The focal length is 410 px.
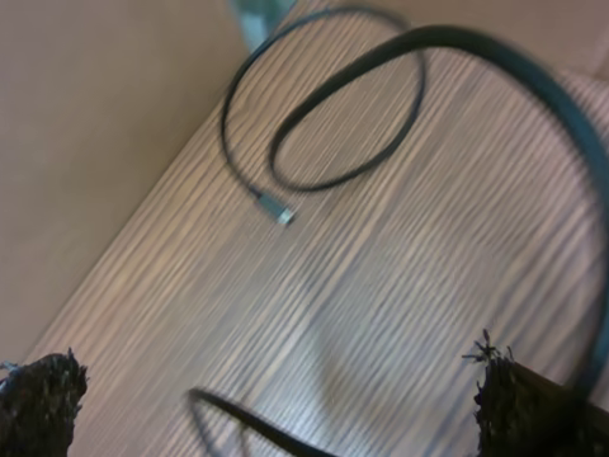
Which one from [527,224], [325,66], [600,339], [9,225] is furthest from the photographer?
[325,66]

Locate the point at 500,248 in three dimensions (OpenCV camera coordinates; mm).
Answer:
(109, 11, 234)

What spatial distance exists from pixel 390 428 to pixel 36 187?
260 mm

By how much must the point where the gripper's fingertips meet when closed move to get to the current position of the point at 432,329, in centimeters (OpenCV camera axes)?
(7.5, 2.2, 13.6)

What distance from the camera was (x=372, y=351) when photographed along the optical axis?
23.6 centimetres

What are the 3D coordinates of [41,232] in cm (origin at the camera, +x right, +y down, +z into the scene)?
(-18.2, 0.3, 27.4)

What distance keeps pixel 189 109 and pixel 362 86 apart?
0.449 feet

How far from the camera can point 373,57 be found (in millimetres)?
297

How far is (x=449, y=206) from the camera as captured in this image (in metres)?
0.250

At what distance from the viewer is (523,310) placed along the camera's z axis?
22.2 cm

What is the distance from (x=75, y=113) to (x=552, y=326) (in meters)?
0.305

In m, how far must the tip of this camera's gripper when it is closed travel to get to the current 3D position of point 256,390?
0.167

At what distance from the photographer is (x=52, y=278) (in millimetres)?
297

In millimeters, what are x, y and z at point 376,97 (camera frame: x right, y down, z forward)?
(50, -91, 287)

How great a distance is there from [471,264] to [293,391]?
0.126 meters

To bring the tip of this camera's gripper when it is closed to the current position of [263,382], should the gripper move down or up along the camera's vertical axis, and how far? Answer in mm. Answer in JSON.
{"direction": "down", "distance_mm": 59}

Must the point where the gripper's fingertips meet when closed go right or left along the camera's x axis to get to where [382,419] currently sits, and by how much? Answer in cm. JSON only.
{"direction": "right", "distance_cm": 4.7}

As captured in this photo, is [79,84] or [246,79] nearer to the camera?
[79,84]

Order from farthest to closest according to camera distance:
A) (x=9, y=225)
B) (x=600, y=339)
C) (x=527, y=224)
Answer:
(x=9, y=225) > (x=527, y=224) > (x=600, y=339)

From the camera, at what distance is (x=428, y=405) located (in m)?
0.220

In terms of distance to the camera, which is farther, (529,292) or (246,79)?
(246,79)

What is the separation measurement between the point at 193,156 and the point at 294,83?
0.097 m

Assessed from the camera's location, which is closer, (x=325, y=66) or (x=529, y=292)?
(x=529, y=292)

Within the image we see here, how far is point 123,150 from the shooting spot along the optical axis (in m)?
0.297

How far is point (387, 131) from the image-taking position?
10.88 inches

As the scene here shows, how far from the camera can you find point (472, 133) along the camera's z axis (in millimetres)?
259

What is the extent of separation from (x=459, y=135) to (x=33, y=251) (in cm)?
29.6
